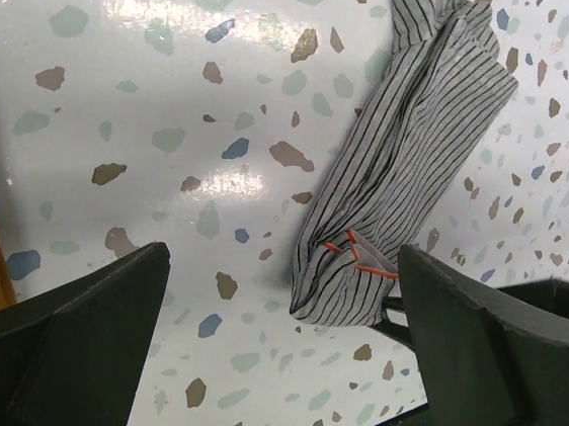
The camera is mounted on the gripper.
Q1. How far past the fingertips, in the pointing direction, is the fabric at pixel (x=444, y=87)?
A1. 5.2 inches.

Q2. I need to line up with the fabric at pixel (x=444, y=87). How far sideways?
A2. Right 3.9 inches.

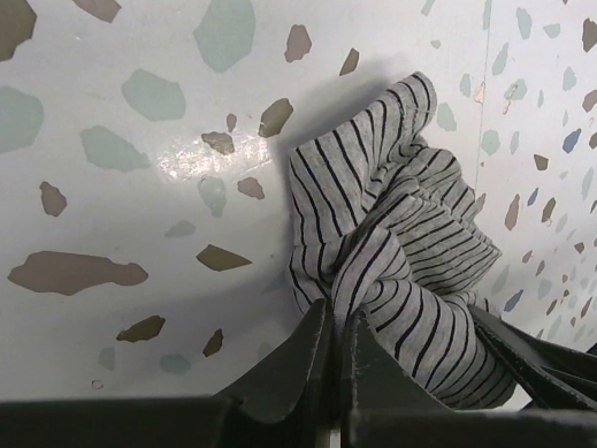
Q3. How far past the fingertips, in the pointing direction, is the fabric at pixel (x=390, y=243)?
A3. 0.7 inches.

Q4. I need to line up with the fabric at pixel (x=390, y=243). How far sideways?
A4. Right 0.6 inches.

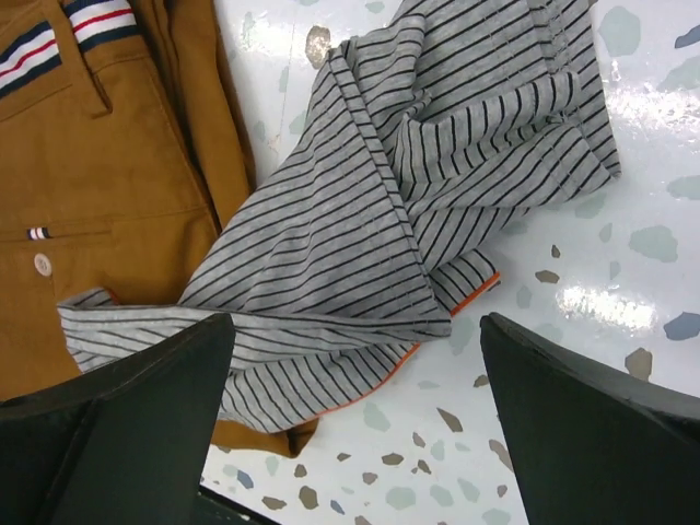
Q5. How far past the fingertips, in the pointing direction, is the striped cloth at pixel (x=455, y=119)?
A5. 2.7 inches.

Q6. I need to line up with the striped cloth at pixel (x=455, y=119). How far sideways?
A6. Right 1.5 inches.

